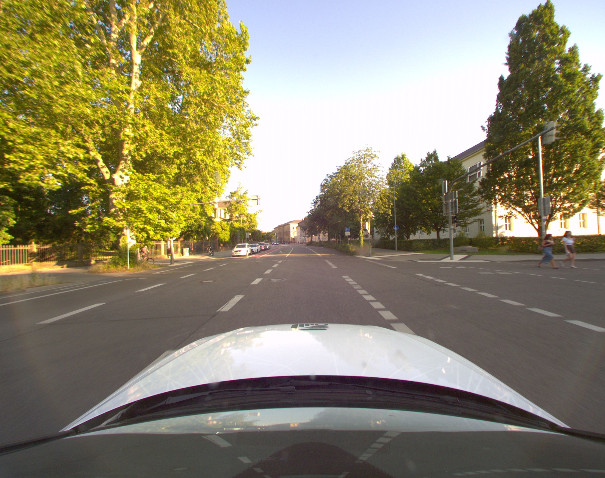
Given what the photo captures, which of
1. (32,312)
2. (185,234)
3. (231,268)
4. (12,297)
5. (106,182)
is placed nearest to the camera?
(32,312)

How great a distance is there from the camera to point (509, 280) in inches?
304

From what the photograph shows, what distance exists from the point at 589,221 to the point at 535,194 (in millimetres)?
22757

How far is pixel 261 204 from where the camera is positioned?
68.9 ft

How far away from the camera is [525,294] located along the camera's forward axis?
19.3 feet

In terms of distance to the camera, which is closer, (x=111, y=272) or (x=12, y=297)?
(x=12, y=297)

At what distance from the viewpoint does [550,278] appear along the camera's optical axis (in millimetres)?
7923

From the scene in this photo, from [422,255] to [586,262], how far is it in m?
8.55

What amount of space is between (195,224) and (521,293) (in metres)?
34.7

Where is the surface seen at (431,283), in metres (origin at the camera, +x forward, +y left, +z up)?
(7.47, -4.13, -1.51)

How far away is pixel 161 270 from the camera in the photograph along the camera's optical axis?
53.4ft

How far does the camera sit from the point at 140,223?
52.5ft

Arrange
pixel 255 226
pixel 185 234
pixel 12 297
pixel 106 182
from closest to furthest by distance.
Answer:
pixel 12 297 < pixel 106 182 < pixel 185 234 < pixel 255 226

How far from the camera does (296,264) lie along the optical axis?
49.3ft

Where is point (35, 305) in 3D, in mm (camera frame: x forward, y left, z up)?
(6540, 7835, -1939)

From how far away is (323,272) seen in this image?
34.9 ft

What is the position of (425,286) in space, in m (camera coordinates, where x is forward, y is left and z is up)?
(7.14, -3.75, -1.51)

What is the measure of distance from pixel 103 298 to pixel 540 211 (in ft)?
83.7

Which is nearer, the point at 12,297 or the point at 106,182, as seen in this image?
the point at 12,297

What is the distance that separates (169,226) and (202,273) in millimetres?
8538

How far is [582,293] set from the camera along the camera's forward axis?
19.2 feet

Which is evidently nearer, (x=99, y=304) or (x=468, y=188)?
(x=99, y=304)

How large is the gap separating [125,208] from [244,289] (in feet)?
48.1
